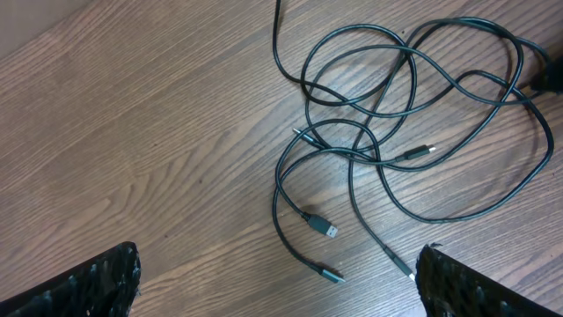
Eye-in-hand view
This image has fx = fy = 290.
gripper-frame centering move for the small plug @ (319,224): Right 43 millimetres, down 138 millimetres.
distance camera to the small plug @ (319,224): 325 millimetres.
